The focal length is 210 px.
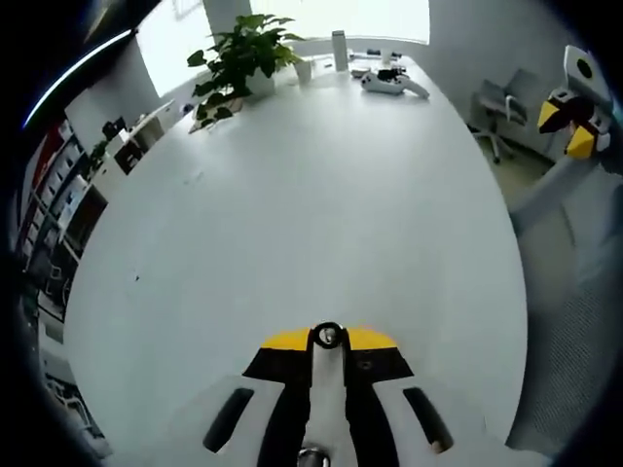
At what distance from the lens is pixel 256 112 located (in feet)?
1.712

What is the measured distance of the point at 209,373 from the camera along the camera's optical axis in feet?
0.547

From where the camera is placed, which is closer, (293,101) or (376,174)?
(376,174)

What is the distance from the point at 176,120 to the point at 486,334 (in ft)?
11.934

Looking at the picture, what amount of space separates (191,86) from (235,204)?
11.565 ft

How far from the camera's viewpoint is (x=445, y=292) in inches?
7.33

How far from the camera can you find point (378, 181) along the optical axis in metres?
0.284

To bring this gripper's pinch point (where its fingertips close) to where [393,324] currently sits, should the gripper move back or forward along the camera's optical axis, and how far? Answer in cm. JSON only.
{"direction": "forward", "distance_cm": 5.5}

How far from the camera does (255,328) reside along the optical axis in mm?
194

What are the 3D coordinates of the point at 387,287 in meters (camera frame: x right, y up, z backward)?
(0.067, -0.054, -0.201)

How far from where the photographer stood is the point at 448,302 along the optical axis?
0.591 ft

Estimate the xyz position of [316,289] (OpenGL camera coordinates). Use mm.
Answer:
(-7, -57, -211)

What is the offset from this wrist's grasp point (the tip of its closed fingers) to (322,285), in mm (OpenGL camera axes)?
(2, -3, -88)

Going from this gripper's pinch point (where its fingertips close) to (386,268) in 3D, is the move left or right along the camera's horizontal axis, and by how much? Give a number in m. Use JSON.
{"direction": "right", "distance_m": 0.071}

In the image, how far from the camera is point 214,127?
1.716 ft

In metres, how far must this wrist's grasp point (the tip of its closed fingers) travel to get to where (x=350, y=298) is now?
0.084

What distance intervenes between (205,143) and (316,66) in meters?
0.843

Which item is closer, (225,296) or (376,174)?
(225,296)

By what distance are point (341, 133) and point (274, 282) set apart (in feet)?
1.013

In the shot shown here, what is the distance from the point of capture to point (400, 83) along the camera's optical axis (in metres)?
0.462

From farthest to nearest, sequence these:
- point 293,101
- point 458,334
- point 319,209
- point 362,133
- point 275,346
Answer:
point 293,101, point 362,133, point 319,209, point 458,334, point 275,346

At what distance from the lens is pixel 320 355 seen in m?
0.173

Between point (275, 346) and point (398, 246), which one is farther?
point (398, 246)

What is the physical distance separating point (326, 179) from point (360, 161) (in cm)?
6.7

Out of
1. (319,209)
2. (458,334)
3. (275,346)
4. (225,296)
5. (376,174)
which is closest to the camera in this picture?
(275,346)

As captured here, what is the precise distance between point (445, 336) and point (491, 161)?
1.959 m

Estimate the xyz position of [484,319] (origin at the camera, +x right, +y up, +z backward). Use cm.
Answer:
(17.7, -9.3, -15.9)
